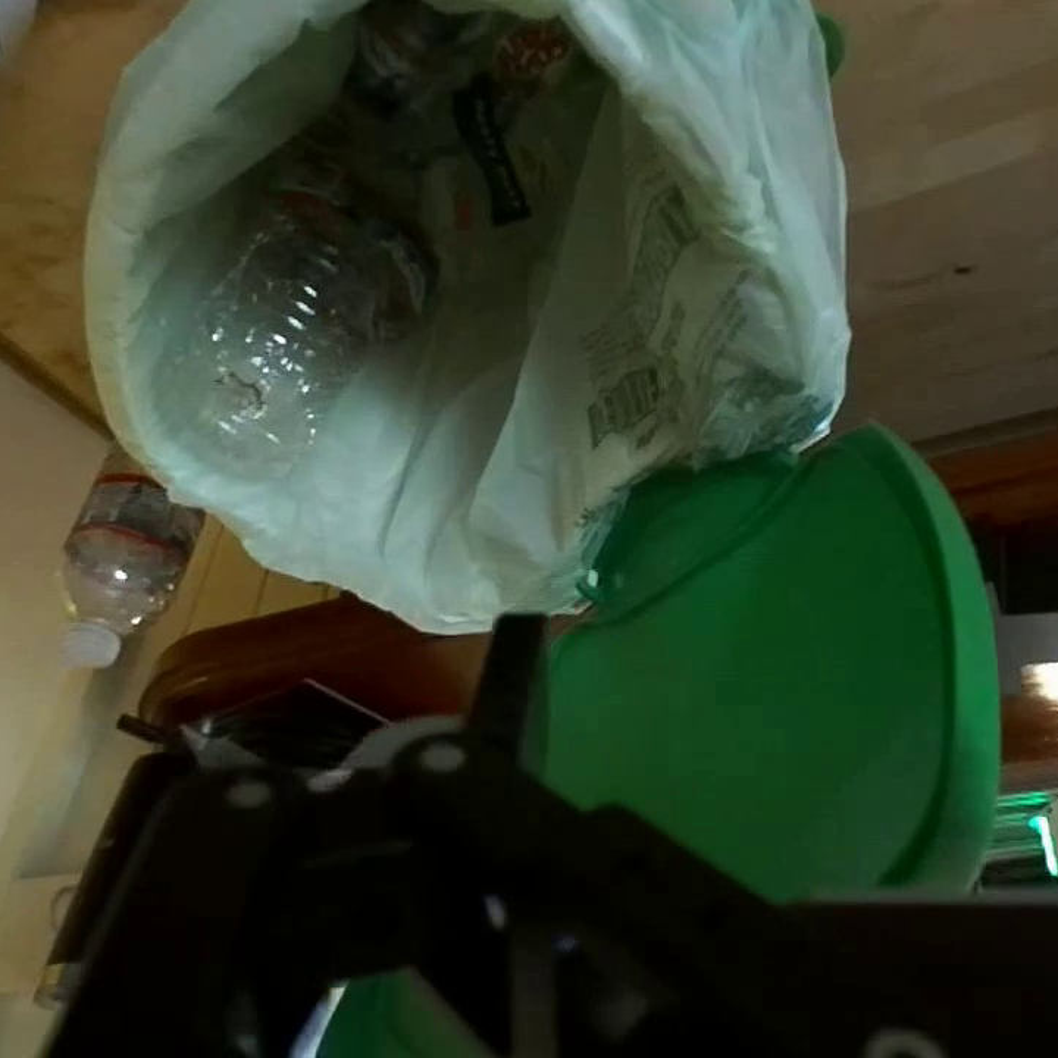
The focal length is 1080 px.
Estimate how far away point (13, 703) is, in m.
1.977
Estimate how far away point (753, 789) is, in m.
0.289
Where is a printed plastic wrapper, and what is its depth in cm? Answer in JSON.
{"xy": [468, 225], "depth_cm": 48.7}
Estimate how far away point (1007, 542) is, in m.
0.505
